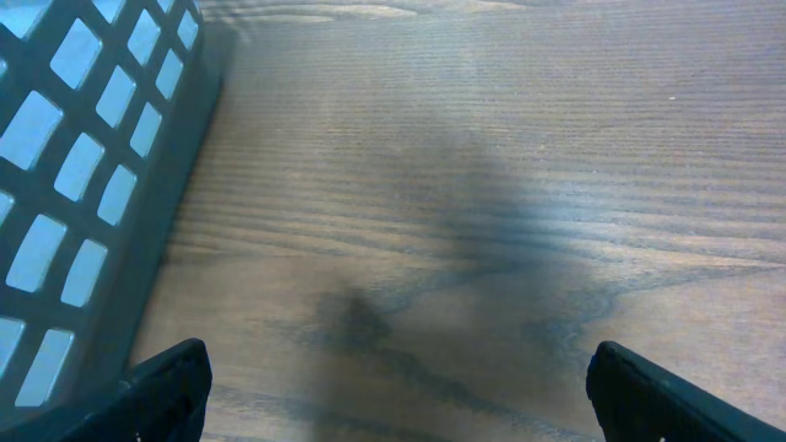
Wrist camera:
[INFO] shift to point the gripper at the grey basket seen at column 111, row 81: left: 11.7 centimetres; up: 5.2 centimetres
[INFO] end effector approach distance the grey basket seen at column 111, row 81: 10.1 centimetres
